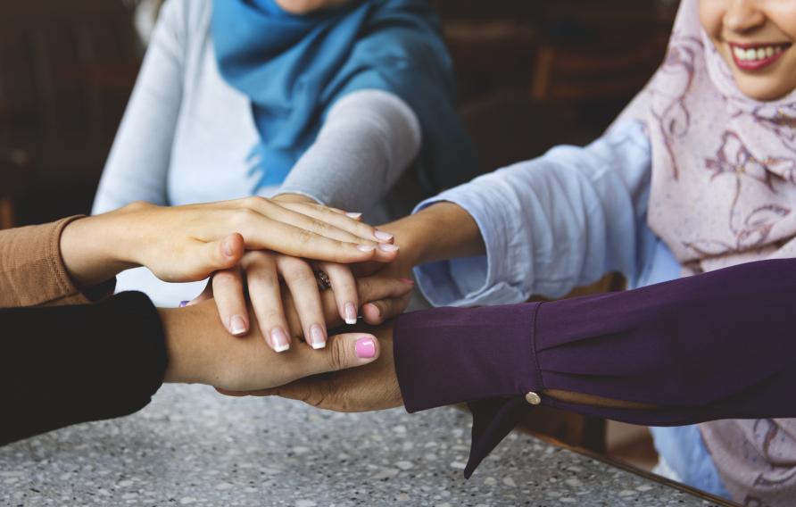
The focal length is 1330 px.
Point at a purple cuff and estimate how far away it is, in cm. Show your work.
Pixel: (469, 365)
Edges: (396, 322), (530, 406)
Apparent size = sqrt((530 - 396)**2 + (406 - 322)**2) = 158 px
Actual size ~ 10.5 cm
Depth = focal length * actual size / apparent size = 1330 * 10.5 / 158 = 88.4 cm
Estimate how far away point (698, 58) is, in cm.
114.4
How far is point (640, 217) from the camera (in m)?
1.207
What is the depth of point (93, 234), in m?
0.980
